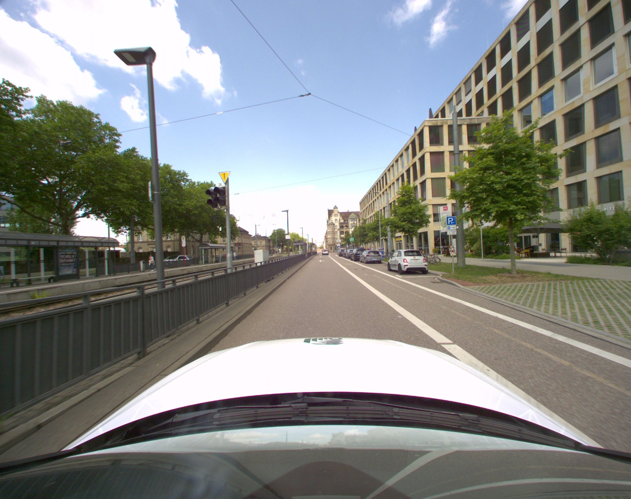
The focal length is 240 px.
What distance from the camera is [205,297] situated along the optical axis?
4.91m

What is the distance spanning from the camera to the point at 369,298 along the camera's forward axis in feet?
24.2

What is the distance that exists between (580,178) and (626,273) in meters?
20.6

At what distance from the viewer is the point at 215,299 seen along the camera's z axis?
535 cm

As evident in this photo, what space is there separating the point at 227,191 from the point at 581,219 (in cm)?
1923

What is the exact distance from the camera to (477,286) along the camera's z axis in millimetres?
9010

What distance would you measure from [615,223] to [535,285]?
8.98m

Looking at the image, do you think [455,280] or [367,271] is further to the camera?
[367,271]

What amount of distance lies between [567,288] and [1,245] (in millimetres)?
24149

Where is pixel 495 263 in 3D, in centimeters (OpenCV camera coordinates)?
(1286, 110, 1726)

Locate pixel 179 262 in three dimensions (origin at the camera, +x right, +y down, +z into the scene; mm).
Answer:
(-17374, 1713, 29126)

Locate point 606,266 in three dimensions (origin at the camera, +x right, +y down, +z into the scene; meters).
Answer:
(14.95, 0.94, 12.32)

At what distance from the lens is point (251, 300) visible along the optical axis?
22.3 feet

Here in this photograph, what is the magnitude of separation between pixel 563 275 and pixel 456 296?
23.0ft

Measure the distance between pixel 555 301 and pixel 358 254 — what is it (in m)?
23.9

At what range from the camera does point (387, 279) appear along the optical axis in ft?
39.3

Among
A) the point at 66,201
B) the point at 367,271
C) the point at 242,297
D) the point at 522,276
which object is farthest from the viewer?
the point at 66,201

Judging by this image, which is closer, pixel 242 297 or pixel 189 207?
pixel 242 297

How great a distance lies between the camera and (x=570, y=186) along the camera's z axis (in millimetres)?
24982

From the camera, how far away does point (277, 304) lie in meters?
6.75

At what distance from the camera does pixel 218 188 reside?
6.98 meters

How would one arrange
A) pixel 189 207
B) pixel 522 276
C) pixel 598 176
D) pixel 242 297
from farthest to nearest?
pixel 189 207 → pixel 598 176 → pixel 522 276 → pixel 242 297

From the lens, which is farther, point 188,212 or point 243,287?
point 188,212
